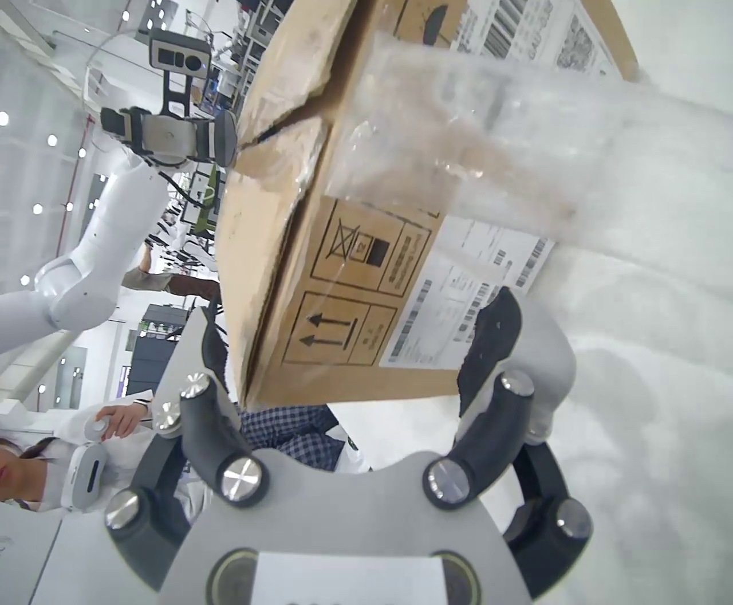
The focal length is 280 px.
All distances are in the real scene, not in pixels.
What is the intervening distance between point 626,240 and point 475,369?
129 mm

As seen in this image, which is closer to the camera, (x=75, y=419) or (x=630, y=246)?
(x=630, y=246)

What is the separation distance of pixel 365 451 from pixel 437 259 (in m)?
0.231

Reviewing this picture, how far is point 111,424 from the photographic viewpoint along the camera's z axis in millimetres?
684

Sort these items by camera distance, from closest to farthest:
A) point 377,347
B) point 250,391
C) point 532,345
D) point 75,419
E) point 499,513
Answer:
point 532,345, point 250,391, point 377,347, point 499,513, point 75,419

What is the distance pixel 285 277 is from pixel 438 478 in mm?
81

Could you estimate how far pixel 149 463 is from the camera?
0.069 m

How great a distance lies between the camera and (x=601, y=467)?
5.05 inches

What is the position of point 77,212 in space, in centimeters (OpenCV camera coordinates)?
(-542.3, -155.8, 503.3)

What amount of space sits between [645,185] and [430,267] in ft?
0.420

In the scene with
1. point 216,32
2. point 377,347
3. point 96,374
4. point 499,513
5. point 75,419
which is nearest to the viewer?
point 377,347

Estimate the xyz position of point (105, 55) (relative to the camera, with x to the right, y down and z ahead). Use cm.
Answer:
(-412.4, -391.2, 402.5)

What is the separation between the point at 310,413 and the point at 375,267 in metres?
0.767

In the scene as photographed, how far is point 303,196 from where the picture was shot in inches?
3.85

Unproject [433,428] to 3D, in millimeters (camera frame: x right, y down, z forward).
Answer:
(62, 109, 217)

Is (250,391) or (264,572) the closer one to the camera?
(264,572)

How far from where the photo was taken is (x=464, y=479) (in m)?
0.055

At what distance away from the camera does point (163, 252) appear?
2.885m

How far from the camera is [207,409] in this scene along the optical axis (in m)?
0.072

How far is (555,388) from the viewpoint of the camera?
73 mm

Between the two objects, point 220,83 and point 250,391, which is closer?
point 250,391

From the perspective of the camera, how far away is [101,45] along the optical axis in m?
3.936

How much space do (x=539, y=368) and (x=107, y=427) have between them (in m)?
0.982
